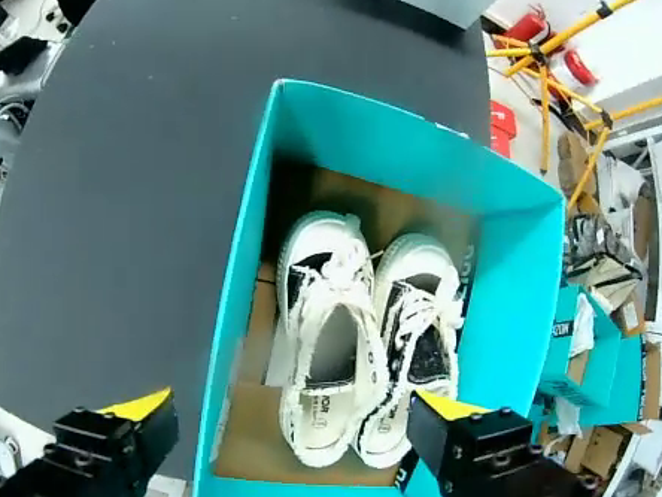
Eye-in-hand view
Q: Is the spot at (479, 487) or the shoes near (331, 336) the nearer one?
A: the spot at (479, 487)
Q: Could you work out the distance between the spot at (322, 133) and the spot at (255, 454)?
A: 35.2 centimetres
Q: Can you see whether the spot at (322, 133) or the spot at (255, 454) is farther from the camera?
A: the spot at (255, 454)
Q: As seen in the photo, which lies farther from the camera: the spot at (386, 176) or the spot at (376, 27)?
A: the spot at (376, 27)
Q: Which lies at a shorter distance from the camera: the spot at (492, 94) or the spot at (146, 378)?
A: the spot at (146, 378)
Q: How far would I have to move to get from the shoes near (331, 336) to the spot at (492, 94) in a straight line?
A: 170.4 centimetres
